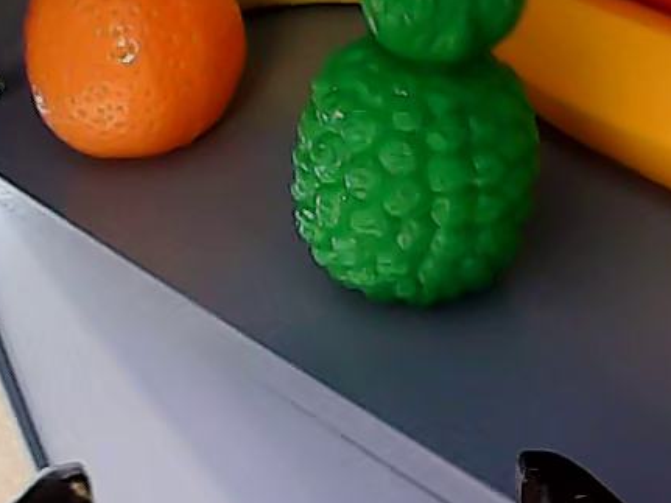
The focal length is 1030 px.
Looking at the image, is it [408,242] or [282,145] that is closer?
[408,242]

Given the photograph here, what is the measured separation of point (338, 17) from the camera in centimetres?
27.7

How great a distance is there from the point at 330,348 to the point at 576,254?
0.049 meters

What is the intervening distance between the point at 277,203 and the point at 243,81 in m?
0.054

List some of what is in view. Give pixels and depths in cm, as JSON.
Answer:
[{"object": "orange", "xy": [134, 45], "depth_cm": 21.5}, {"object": "pineapple", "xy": [421, 176], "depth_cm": 15.7}]

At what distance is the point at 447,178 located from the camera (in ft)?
0.514

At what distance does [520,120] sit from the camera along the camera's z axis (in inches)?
6.42

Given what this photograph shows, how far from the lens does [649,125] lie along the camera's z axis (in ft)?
0.604

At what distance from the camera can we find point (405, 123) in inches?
6.11

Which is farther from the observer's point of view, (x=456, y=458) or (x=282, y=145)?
(x=282, y=145)

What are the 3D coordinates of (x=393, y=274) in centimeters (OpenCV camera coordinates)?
(0.9, 0.4, 16.8)

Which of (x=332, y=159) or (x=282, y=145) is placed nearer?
(x=332, y=159)

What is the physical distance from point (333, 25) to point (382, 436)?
0.142 m

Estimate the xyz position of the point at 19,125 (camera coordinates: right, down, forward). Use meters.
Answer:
(-0.079, -0.032, 0.258)

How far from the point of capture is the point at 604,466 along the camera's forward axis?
149 mm

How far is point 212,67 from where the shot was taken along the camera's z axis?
22.4 centimetres

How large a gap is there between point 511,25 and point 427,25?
0.013 m

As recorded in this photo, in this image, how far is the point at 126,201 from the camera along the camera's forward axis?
224mm
